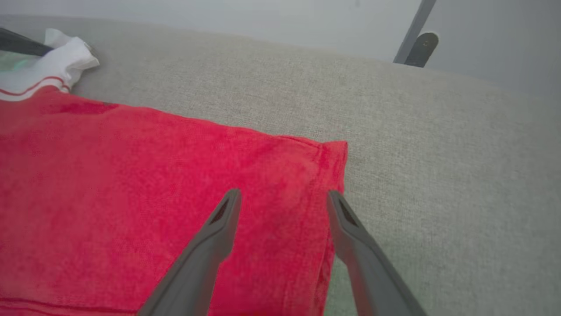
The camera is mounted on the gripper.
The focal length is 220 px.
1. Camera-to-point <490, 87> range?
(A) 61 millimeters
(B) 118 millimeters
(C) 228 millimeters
C
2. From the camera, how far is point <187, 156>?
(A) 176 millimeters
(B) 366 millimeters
A
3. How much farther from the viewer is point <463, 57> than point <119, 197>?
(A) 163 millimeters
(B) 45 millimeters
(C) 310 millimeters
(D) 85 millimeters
C
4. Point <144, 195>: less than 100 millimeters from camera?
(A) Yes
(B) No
B
